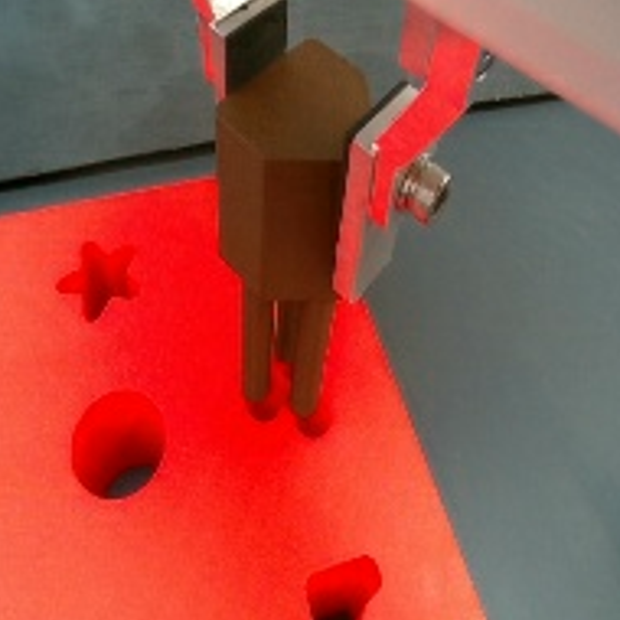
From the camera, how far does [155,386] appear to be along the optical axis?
202 mm

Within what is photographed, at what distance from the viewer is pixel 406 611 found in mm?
172

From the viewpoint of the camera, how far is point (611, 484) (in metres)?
0.263

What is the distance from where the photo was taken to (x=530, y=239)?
0.345m

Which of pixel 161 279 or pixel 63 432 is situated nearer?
pixel 63 432

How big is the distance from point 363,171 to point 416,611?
0.118m

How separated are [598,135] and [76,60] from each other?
384 mm

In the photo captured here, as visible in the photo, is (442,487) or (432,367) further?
(432,367)

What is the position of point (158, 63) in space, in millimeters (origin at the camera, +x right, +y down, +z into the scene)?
(-101, -123, 332)

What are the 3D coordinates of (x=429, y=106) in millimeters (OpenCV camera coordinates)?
(23, -29, 100)

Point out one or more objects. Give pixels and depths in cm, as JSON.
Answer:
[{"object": "red block", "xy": [57, 549], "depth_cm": 16.6}]

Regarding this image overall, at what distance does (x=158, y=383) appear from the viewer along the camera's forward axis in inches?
7.96

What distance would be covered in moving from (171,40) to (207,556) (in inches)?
10.28

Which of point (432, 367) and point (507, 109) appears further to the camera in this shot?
point (507, 109)

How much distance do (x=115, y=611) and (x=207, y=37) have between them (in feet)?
0.443

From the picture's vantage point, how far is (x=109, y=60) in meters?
0.323

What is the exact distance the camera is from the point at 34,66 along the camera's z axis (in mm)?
310

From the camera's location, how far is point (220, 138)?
129 mm
